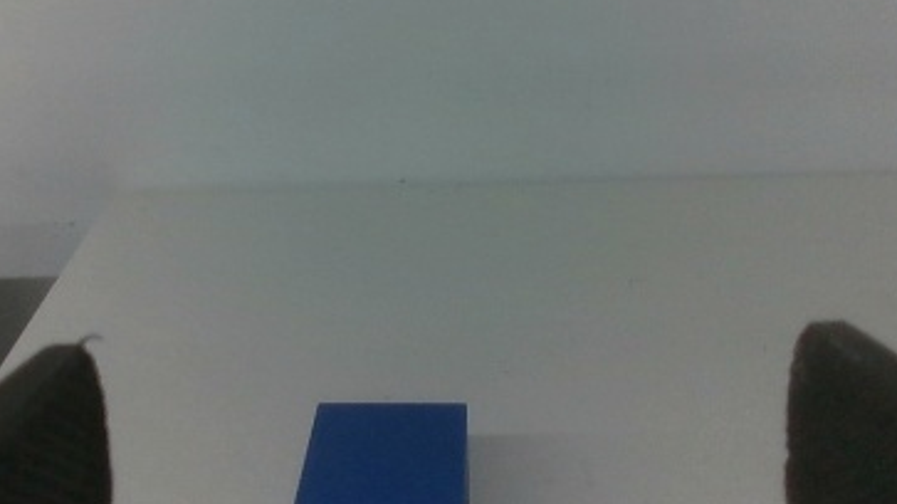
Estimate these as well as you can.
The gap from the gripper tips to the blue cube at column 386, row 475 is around 24.2cm.
